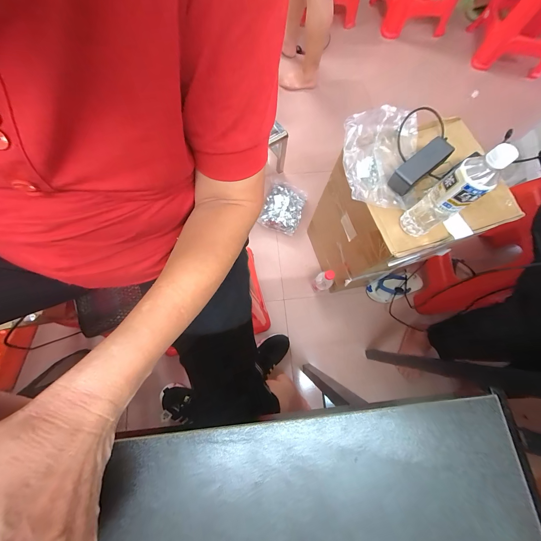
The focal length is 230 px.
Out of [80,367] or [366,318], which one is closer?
[80,367]

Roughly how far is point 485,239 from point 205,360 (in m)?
1.22

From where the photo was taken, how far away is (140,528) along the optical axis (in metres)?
0.15

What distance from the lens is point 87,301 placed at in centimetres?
43.7

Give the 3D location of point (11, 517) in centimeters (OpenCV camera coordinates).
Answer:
(-11.0, 10.5, 9.8)

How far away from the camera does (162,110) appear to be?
0.16 metres

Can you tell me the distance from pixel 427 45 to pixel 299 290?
170.9 centimetres

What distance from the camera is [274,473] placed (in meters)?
0.15

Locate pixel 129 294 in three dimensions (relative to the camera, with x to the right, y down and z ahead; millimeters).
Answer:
(-271, 47, 443)

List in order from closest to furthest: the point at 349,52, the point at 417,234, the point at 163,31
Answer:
1. the point at 163,31
2. the point at 417,234
3. the point at 349,52

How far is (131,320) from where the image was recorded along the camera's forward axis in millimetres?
170

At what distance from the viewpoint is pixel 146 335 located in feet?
0.54

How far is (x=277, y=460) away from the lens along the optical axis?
15.6cm

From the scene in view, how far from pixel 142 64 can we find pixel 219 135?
0.06 metres

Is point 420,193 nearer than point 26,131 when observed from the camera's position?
No

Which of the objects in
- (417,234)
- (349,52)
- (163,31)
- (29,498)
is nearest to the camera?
(29,498)

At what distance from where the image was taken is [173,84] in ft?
0.48

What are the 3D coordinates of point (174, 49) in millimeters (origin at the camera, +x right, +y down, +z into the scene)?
(-55, -127, 133)

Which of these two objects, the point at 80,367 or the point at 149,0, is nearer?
the point at 149,0

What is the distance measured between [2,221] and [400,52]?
2114 mm

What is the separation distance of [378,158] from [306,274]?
1.709 feet

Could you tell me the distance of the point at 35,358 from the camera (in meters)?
0.85

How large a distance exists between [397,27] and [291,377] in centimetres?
187.9
